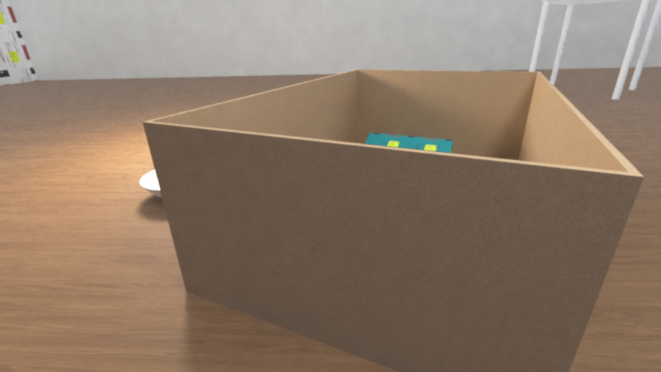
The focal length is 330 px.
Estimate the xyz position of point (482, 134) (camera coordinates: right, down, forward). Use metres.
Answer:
(0.348, -0.117, 0.759)

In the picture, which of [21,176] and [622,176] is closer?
[622,176]

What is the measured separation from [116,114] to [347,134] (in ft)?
4.071

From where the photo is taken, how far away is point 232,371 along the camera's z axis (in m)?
0.323

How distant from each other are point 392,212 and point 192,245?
24.8cm

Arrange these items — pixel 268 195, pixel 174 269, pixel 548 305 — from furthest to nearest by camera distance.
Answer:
pixel 174 269 → pixel 268 195 → pixel 548 305

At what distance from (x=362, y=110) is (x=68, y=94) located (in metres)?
2.262

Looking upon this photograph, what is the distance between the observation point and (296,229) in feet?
0.999

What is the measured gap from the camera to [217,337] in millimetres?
360

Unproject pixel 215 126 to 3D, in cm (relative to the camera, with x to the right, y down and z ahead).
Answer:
(-14.7, -7.6, 42.4)

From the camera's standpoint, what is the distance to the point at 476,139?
76.9cm

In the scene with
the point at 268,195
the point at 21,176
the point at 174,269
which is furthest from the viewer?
the point at 21,176

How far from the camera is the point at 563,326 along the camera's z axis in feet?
0.758

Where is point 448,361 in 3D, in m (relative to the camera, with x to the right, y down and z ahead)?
(0.102, 0.151, 0.287)

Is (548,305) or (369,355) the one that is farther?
(369,355)

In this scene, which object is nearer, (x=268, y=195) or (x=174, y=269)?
(x=268, y=195)

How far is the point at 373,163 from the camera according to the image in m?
0.246

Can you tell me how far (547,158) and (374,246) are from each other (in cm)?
29.8

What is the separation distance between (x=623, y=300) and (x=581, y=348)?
0.113m

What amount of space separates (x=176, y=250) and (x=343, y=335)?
0.223 meters

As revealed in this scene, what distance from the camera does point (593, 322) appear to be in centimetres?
36.5

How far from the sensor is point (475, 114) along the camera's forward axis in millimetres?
750

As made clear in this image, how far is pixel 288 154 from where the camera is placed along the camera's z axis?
0.276 metres
